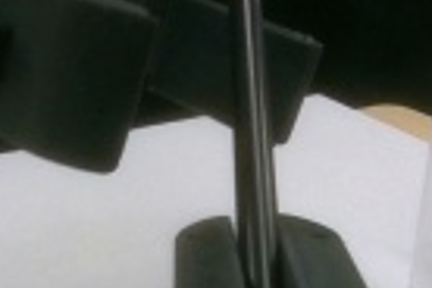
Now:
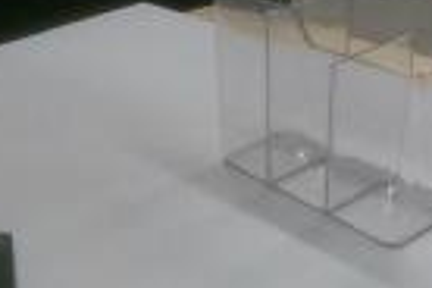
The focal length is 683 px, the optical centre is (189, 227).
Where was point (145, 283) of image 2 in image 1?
out of view
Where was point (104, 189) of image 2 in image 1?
out of view
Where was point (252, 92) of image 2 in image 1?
out of view
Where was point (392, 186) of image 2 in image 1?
out of view
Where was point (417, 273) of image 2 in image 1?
out of view
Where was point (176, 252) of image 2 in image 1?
out of view
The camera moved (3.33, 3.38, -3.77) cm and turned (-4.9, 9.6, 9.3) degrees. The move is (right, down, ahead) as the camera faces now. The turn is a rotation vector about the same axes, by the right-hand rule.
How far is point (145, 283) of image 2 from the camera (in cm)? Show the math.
Same point in image 1: out of view, so can't triangulate
Estimated depth: about 30.8 cm
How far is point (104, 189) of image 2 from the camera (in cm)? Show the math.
Same point in image 1: out of view, so can't triangulate
Estimated depth: about 38.1 cm
